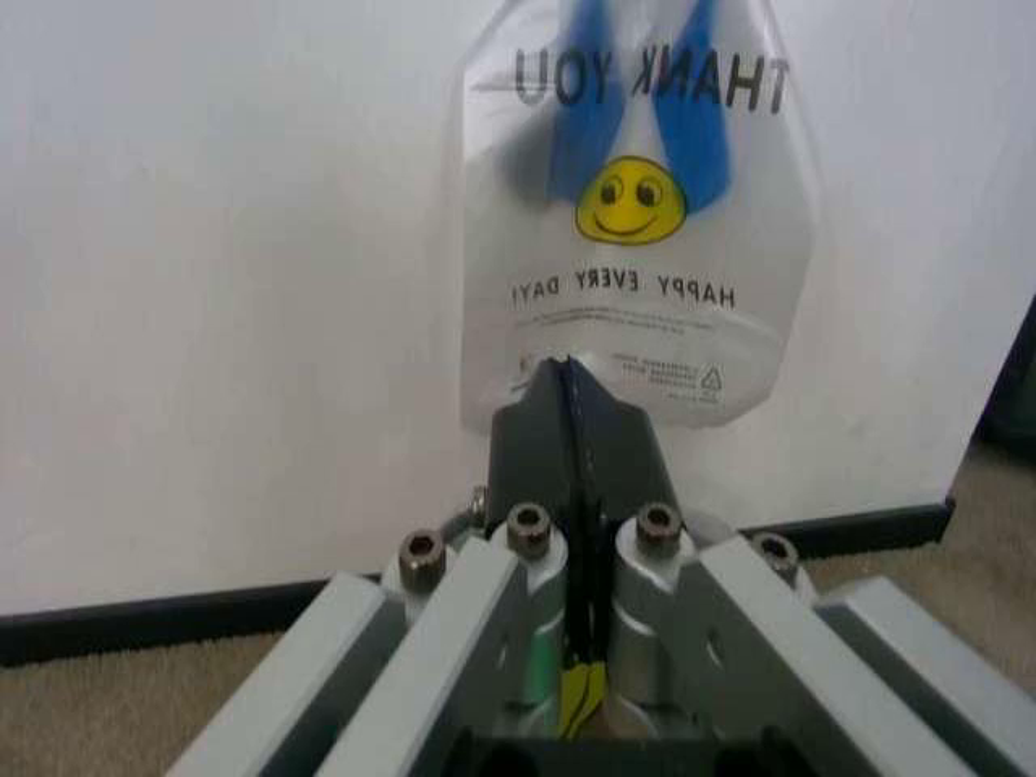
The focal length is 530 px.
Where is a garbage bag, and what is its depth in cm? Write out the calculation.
Pixel: (632, 209)
Edge pixels: (464, 213), (818, 211)
Size in pixels = √((818 − 464)² + (213 − 211)²) = 354 px
True size ≈ 29.1 cm
Distance from the camera = focal length × true size / size in pixels = 530 × 29.1 / 354 = 43.6 cm
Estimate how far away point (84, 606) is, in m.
0.550
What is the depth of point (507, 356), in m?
0.489
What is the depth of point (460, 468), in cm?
55.9
